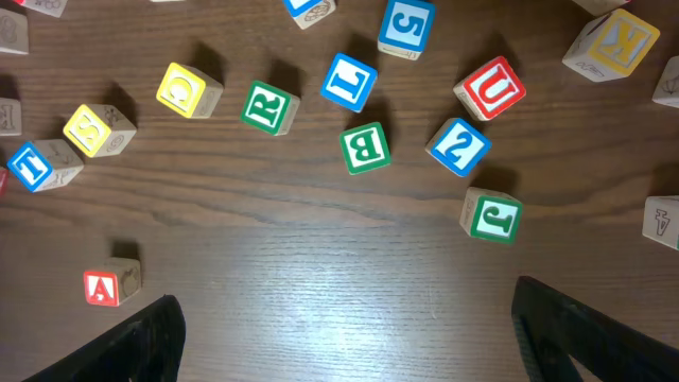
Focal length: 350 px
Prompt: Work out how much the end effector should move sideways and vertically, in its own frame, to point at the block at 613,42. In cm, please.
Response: right 16.7, up 6.6

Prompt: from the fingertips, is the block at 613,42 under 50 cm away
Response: Yep

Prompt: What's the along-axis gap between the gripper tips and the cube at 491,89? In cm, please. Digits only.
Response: 15.6

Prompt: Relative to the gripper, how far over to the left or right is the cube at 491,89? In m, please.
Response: right 0.099

